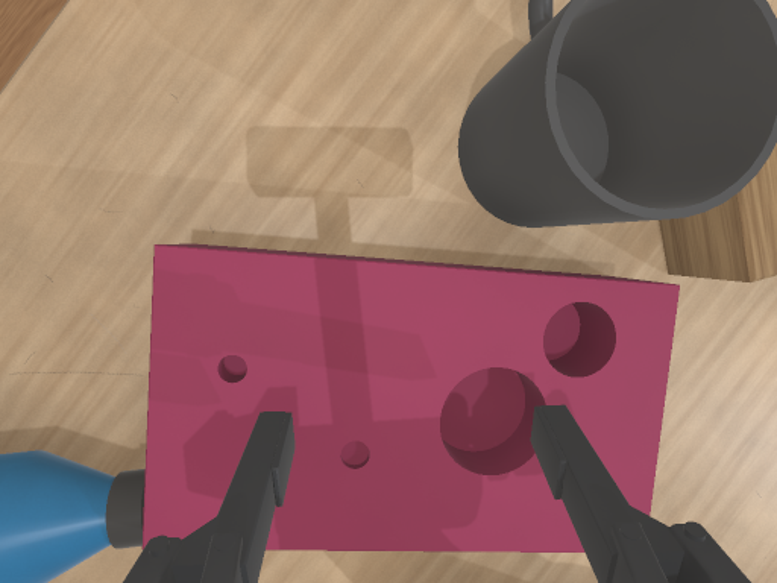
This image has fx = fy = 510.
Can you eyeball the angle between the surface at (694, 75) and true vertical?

Around 0 deg.

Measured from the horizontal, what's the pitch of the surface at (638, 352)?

Around 0 deg.

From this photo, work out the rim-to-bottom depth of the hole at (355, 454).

Around 3 mm.

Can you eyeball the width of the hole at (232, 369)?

Around 10 mm.

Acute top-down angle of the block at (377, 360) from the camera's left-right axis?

Around 5 deg.

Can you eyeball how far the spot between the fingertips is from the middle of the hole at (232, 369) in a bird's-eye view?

Around 64 mm.

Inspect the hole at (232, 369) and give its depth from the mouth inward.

Around 11 mm.

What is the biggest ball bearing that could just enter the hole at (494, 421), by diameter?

Around 43 mm.

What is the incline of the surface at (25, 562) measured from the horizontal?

Around 28 deg.

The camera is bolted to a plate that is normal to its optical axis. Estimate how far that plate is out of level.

Around 9 deg.

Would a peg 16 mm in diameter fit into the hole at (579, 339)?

Yes.

